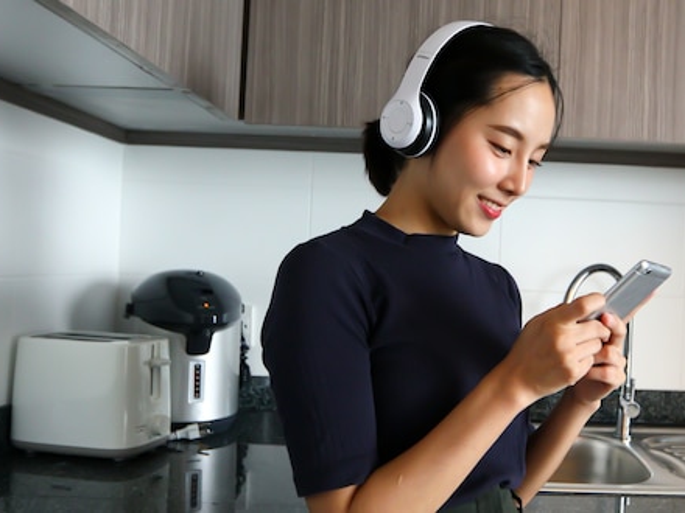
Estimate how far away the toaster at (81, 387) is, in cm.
136.0
